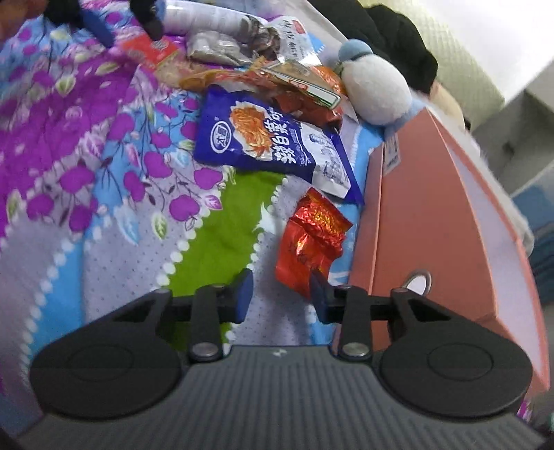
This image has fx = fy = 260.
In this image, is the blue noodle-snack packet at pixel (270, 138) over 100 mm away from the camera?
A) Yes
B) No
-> A)
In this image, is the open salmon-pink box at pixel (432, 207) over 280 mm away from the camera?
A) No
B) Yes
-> A)
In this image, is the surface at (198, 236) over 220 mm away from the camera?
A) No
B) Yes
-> A)
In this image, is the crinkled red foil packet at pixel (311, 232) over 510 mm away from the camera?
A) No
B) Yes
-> A)
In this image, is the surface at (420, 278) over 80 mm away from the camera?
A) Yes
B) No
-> A)
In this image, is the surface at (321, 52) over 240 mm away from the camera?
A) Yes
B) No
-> A)
